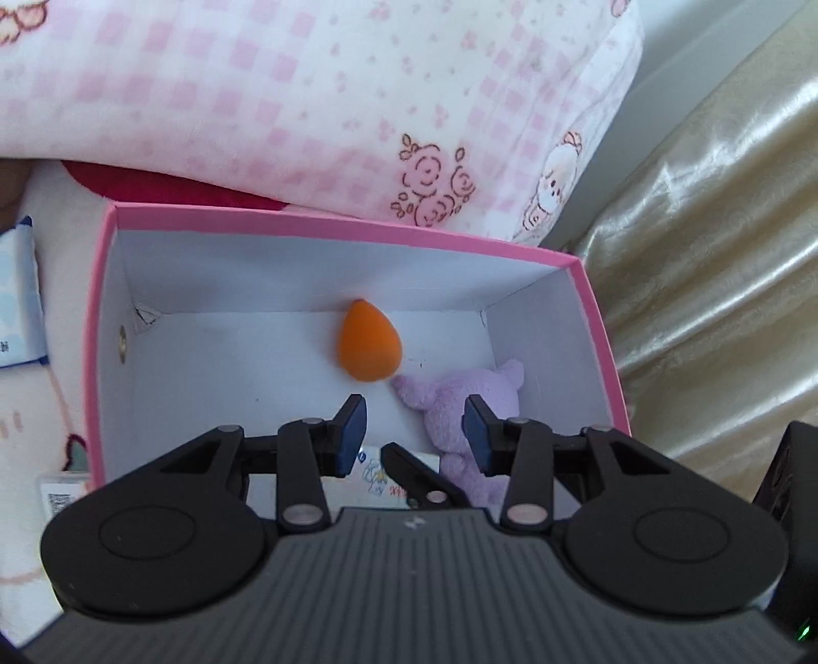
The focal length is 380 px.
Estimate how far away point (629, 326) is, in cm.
59.9
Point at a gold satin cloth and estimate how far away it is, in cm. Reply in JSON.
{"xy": [716, 266], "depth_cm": 45.9}
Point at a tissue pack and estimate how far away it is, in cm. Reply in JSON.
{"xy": [378, 483], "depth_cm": 21.1}
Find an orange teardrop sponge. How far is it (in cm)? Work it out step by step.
Position in the image: (368, 340)
Endpoints: (341, 325), (398, 368)
Span in pixels = √((398 - 341)² + (368 - 325)²) = 71 px
True span ≈ 4.7 cm
Depth = focal length × true span / span in pixels = 380 × 4.7 / 71 = 25.2 cm
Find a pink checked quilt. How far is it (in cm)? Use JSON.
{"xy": [317, 102], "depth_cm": 20.3}
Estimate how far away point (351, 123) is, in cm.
22.7
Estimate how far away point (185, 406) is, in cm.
18.5
